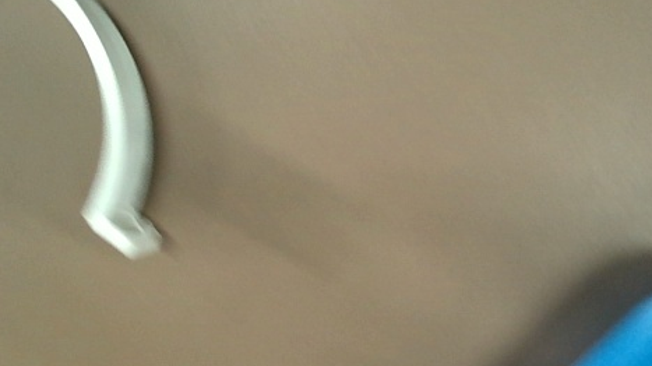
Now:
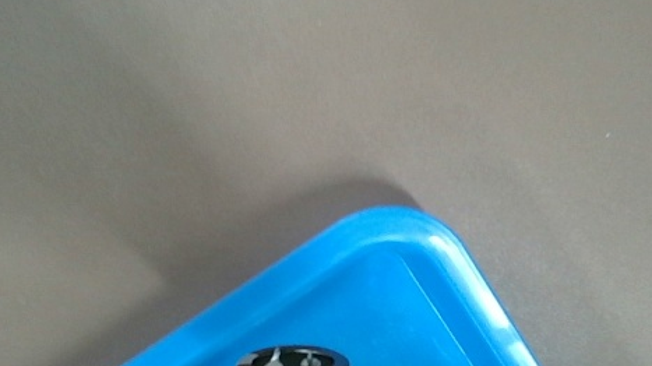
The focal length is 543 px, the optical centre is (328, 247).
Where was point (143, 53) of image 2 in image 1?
[404, 210]
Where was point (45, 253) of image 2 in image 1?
out of view
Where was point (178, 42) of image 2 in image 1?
[432, 192]
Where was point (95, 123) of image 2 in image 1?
[378, 277]
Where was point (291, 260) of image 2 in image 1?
[600, 359]
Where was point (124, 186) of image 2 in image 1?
[414, 320]
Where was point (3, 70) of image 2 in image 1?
[295, 258]
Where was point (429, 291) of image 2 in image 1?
out of view
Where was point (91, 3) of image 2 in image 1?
[352, 184]
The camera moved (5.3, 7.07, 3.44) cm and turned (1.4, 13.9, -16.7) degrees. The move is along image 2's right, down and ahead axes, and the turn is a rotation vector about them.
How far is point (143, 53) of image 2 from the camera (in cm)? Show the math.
Same point in image 1: (404, 210)
Lens distortion: small
Without the rotation = (404, 210) rotated by (-1.4, -13.9, 16.7) degrees = (279, 228)
Disparity in y = 228 - 53 = 175 px
Pixels from centre = 228 - 247 = -19 px
Depth = (focal length * move down - pixels from centre * move ahead) / disparity = (543 * 7.07 - (-19) * 3.44) / 175 = (3839.01 - (-65.36)) / 175 = 3904.37 / 175 = 22.3 cm
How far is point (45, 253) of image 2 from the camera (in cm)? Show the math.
Same point in image 1: out of view, so can't triangulate
Depth by eye ≈ 24.1 cm
